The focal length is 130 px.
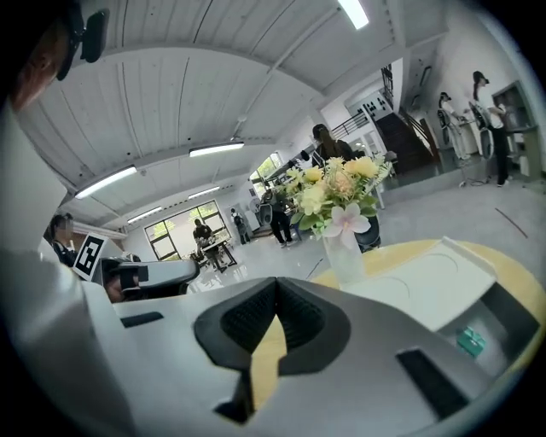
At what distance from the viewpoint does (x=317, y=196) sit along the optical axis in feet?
0.70

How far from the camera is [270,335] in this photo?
252 mm

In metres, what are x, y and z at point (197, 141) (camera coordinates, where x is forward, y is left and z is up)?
(2.171, 1.653, 1.529)

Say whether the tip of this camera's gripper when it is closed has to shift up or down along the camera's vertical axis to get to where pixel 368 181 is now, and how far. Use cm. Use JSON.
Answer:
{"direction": "up", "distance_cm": 10.7}

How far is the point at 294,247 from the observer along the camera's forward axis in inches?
105.94

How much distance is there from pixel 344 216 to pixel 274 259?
8.311ft

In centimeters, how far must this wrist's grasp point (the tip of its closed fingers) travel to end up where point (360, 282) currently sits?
21.3

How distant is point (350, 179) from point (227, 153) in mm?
3726

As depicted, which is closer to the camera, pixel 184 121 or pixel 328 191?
pixel 328 191

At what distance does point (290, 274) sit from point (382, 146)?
4479 mm

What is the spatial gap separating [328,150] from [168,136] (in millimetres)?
2538

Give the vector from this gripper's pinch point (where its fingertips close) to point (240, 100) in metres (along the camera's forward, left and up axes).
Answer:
(1.602, 0.638, 2.023)

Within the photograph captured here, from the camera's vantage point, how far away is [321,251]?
78.00 inches

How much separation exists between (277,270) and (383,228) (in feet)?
5.95

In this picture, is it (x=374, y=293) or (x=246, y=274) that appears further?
(x=246, y=274)

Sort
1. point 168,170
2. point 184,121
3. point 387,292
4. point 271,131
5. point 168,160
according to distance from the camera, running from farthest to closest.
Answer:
point 271,131 → point 168,170 → point 168,160 → point 184,121 → point 387,292

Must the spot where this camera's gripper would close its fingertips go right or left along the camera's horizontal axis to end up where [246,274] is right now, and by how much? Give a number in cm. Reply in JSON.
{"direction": "left", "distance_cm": 63.5}

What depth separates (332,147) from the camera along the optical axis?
110.8 cm

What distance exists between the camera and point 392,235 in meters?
1.34

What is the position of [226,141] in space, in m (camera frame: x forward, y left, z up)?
(2.701, 1.228, 1.778)

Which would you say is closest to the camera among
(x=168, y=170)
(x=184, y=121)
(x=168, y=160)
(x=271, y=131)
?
(x=184, y=121)

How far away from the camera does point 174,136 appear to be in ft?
5.58

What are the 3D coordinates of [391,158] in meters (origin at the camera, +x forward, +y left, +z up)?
(2.768, -3.223, 1.632)

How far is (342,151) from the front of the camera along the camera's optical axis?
1.09 metres

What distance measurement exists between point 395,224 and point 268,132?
3538 mm

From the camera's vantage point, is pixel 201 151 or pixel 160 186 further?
pixel 160 186

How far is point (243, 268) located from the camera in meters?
2.79
